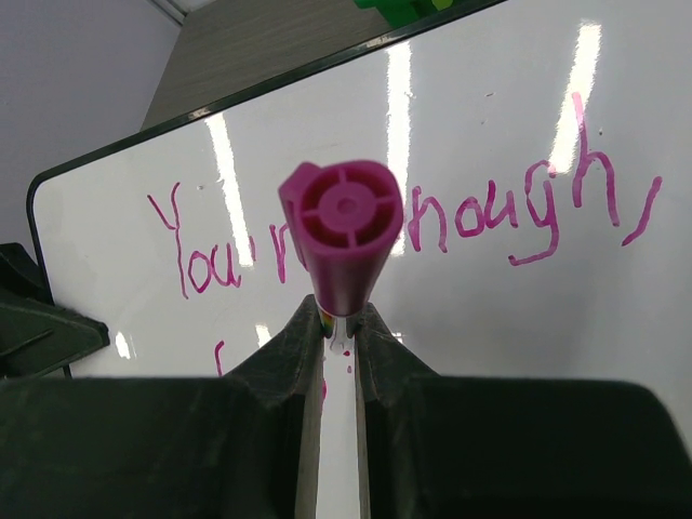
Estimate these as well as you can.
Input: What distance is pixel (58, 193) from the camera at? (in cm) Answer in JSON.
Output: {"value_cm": 27.4}
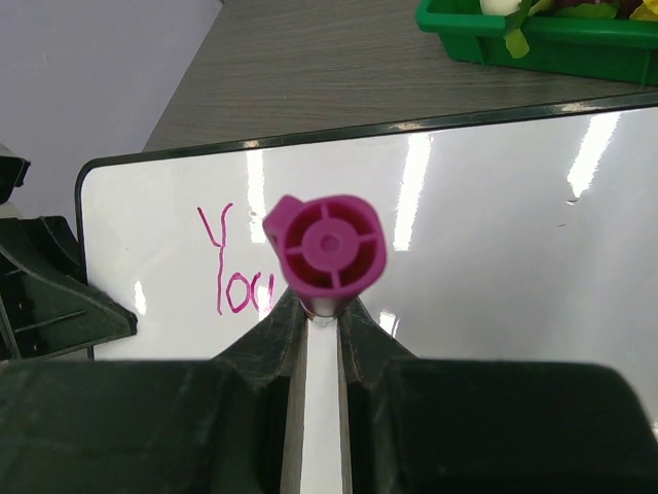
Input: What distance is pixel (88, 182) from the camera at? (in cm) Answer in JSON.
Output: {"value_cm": 27.8}
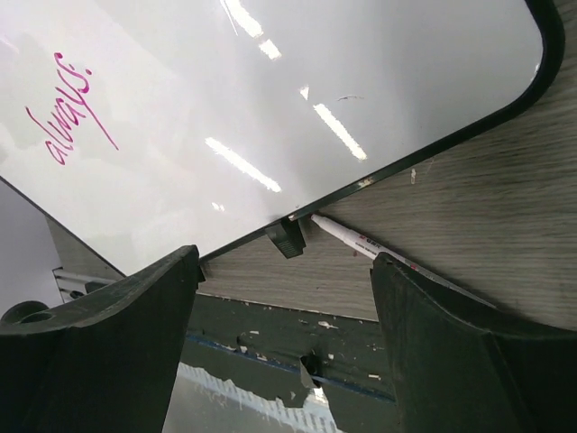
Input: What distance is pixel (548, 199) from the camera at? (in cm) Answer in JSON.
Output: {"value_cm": 15.9}
